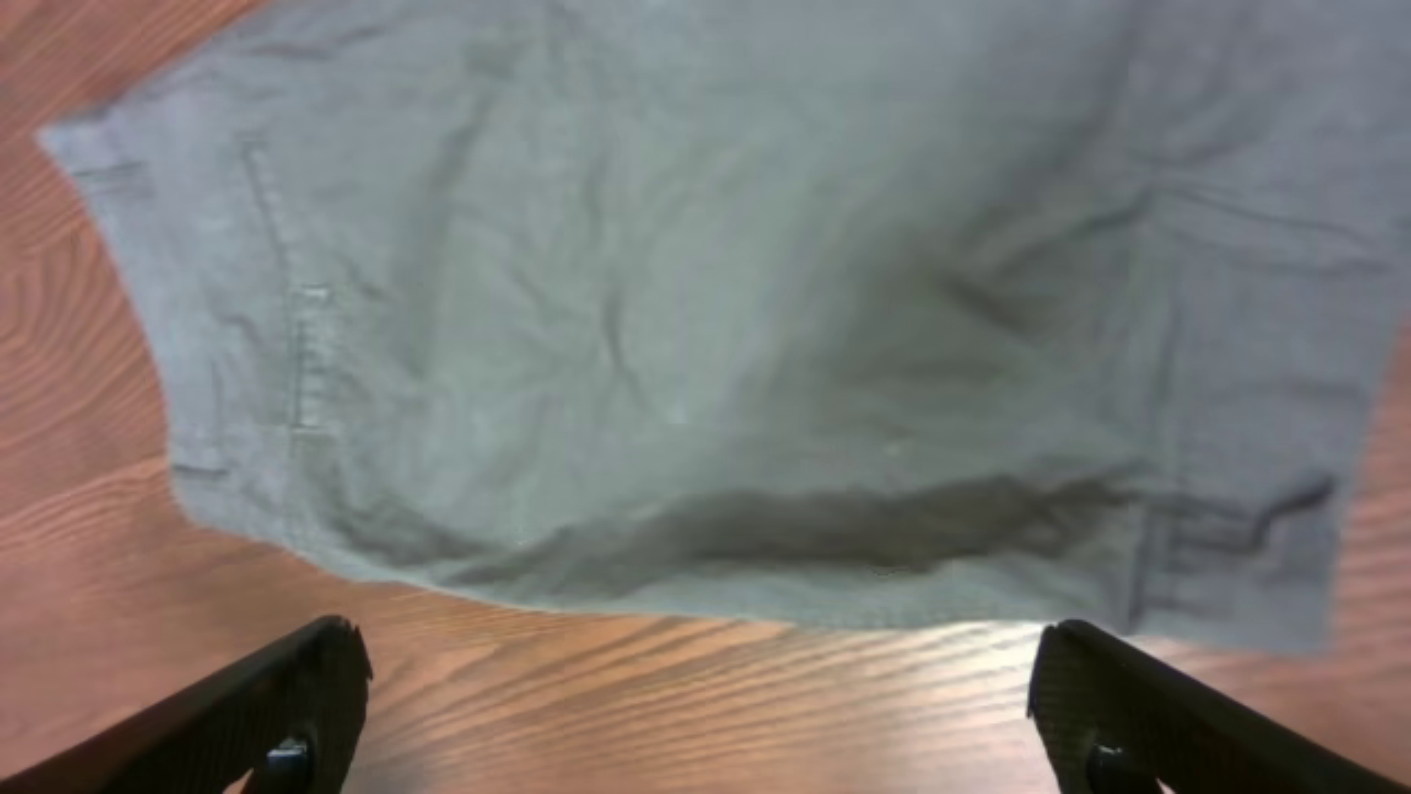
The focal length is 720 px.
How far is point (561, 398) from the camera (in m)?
0.315
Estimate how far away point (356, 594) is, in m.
0.402
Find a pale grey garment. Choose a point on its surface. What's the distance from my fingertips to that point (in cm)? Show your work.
Where the fingertips would meet: pixel (697, 657), depth ~ 9.5 cm
Pale grey garment: pixel (830, 312), depth ~ 26.6 cm
Forward = object depth - fingertip depth = 26.6 - 9.5 = 17.1 cm
Right of the fingertips ~ 4.9 cm
Down from the fingertips ~ -6.5 cm
Straight-line distance = sqrt(forward**2 + right**2 + down**2) = sqrt(17.1**2 + 4.9**2 + (-6.5)**2) = 18.9 cm
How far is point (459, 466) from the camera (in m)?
0.347
